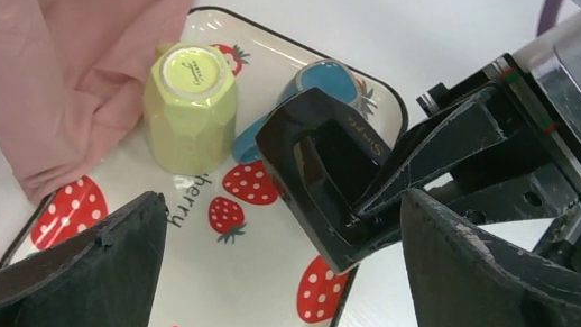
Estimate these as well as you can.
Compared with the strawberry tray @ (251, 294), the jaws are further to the right in the image.
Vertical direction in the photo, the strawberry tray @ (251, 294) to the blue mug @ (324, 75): up.
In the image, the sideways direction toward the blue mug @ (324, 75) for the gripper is right.
